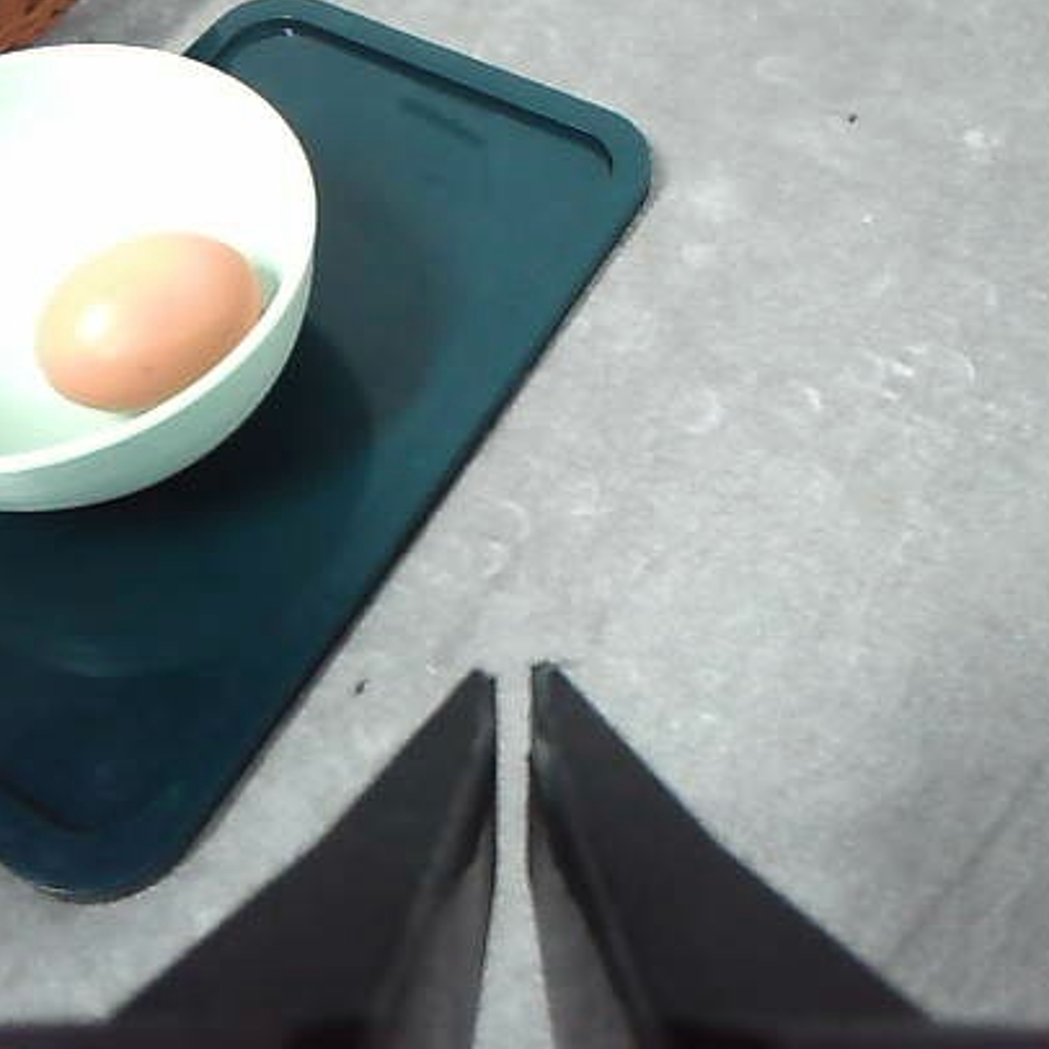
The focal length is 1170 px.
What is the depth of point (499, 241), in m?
0.349
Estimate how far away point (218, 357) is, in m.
0.294
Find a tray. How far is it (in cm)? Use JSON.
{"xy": [65, 680], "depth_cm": 28.0}
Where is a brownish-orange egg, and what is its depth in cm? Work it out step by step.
Position in the image: (153, 311)
Edge pixels: (43, 370), (249, 267)
Span in pixels = √((249 − 43)² + (370 − 267)²) = 230 px
Physical span ≈ 5.7 cm
Depth = focal length × physical span / span in pixels = 1170 × 5.7 / 230 = 29.0 cm
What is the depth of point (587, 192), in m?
0.358
